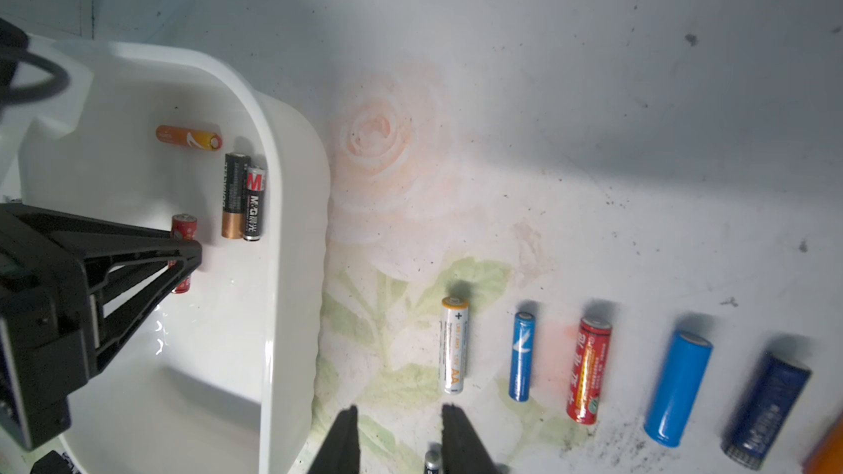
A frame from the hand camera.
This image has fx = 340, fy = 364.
In the wrist camera image, the vertical offset of the orange battery at (x=182, y=136) from the gripper's pointing line is 41 mm up.
Lining my fingers up with the blue battery at (x=685, y=365) takes a sideways move of 129 mm to the right.
To line the gripper up with the red battery at (x=595, y=328), it needs to move 94 mm to the right.
Laterally, the orange battery at (x=182, y=136) lies away from the gripper tips by 133 mm to the left.
Only counting the approach direction, the blue battery at (x=685, y=365) is forward of the fingertip plane by 46 mm.
